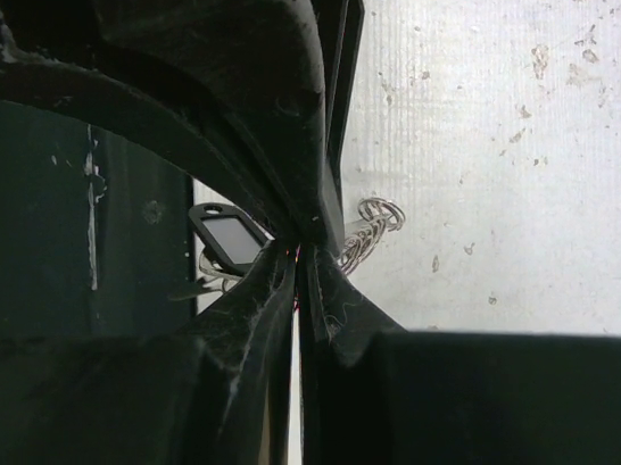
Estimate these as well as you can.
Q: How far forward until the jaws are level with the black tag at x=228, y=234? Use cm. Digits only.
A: 1.7
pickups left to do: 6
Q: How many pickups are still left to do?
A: There are 6 pickups left to do.
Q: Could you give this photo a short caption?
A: A dark gripper closes in on a black-framed tag and silvery metal rings and chain above a scuffed white surface.
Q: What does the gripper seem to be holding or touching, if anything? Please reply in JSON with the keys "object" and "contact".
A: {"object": "bunch of silvery metal rings and chain with a black-framed tag", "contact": "appears to be at the fingertips, but the exact contact is hidden"}
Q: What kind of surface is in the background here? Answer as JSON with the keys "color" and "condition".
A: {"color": "white or pale grey", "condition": "worn, with scattered brownish marks and scuffs"}
